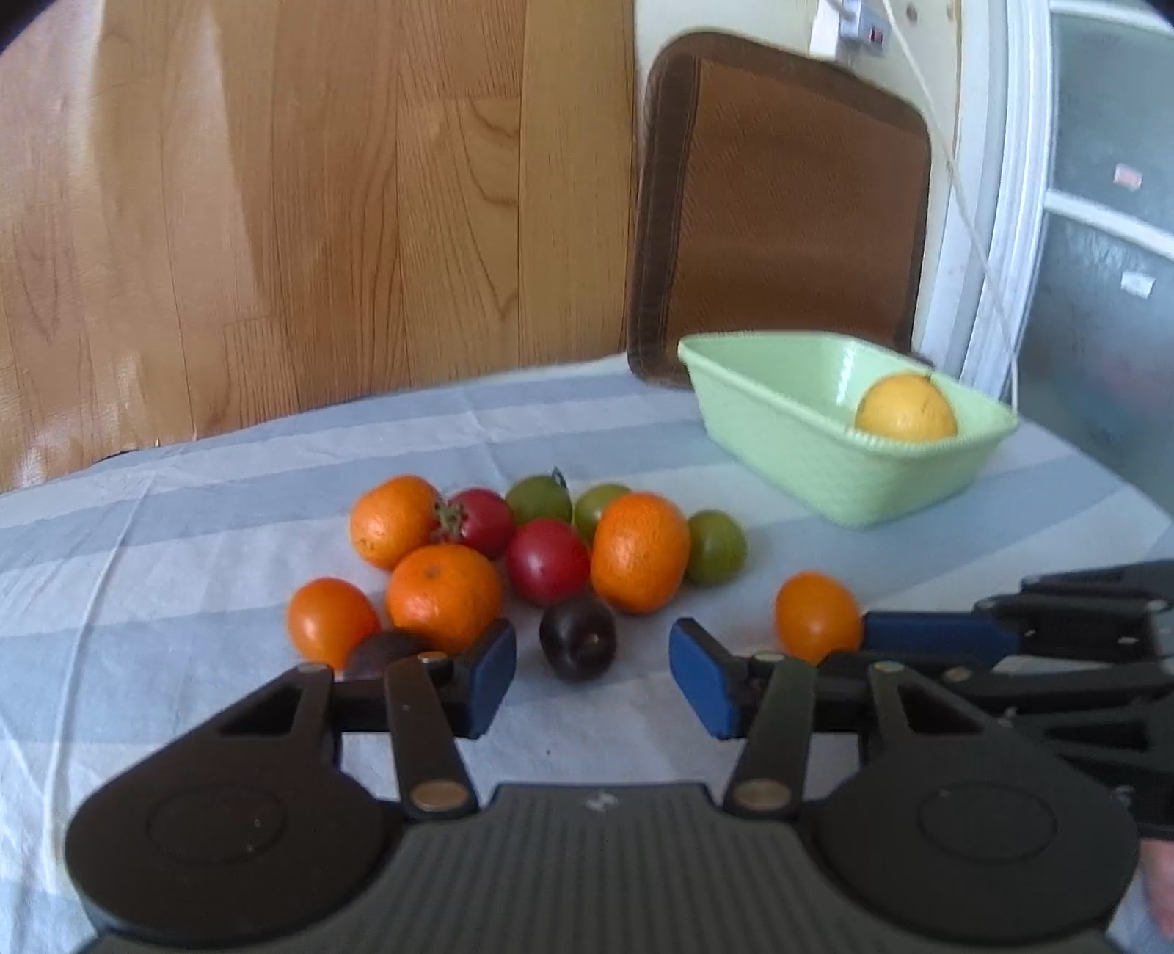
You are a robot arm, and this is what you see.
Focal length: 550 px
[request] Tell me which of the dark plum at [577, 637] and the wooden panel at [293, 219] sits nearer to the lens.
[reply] dark plum
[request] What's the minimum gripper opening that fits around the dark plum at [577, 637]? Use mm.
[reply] 23
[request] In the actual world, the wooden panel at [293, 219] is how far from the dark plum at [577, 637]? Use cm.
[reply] 34.5
